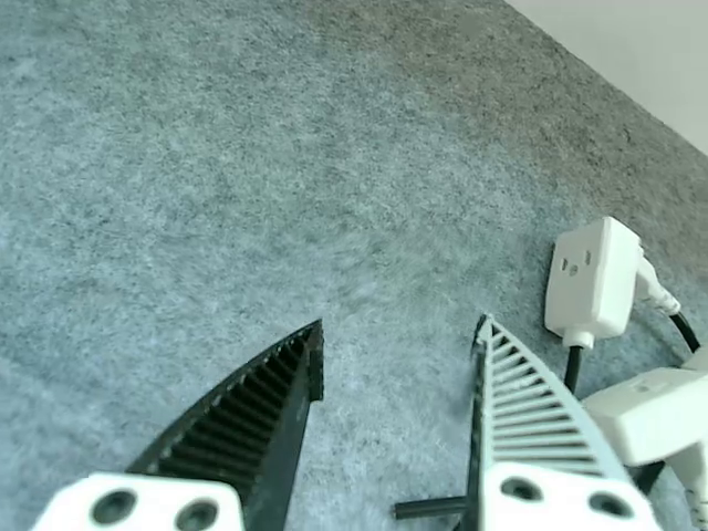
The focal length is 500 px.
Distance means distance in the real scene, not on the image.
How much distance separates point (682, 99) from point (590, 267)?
0.609ft

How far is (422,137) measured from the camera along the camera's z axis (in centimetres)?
24.9

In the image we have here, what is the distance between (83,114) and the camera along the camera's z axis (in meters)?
0.192

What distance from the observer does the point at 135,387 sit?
15.9 centimetres

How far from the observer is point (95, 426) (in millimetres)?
151

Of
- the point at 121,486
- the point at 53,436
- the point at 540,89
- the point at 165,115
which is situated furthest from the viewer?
the point at 540,89

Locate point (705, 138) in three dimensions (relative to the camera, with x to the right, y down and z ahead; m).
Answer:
(0.228, -0.085, 0.325)

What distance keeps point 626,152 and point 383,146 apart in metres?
0.163

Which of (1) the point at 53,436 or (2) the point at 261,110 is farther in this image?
(2) the point at 261,110

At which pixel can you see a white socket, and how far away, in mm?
(592,283), 208 mm

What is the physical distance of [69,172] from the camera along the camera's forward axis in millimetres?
181

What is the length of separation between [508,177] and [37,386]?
0.724 feet

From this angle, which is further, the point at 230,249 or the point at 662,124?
the point at 662,124

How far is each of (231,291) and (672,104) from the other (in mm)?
307

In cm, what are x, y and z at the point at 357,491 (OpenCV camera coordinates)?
(0.1, 7.5, 16.8)

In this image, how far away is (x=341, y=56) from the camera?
253 millimetres

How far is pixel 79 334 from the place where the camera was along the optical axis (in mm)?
160

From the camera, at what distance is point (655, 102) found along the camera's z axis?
325 mm
